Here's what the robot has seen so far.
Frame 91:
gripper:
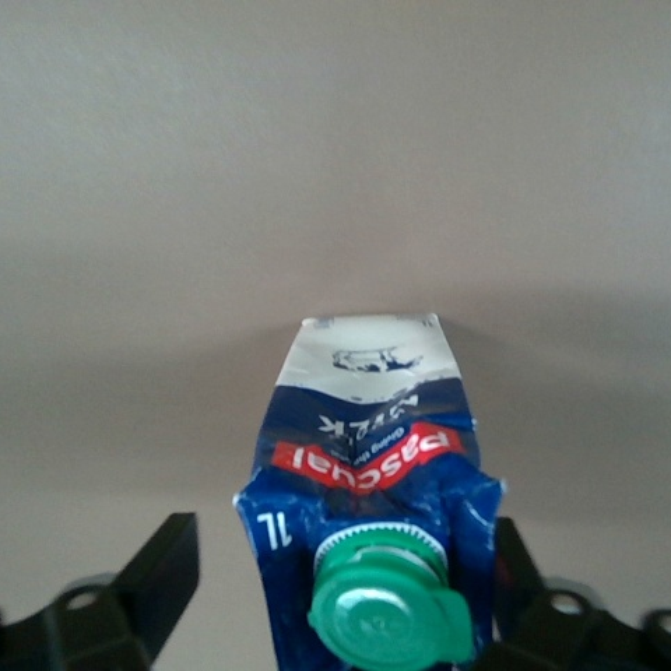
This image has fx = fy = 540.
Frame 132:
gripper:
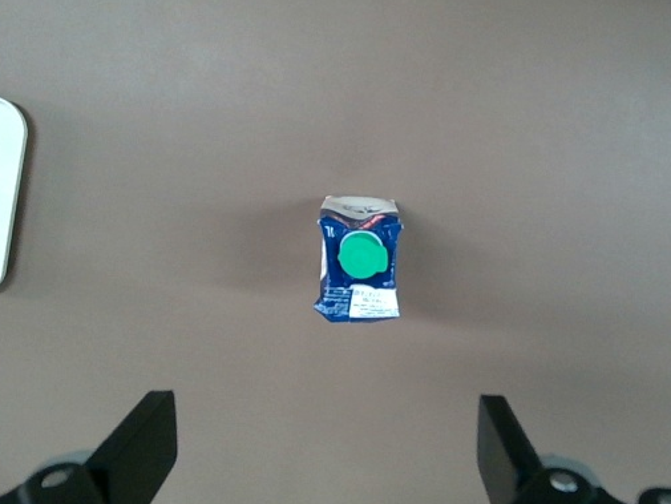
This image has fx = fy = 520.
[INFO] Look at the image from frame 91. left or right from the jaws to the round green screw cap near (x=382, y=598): Right
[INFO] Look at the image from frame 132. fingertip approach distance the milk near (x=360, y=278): 20.5 cm
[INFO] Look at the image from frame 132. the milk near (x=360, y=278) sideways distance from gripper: 0.9 cm to the right
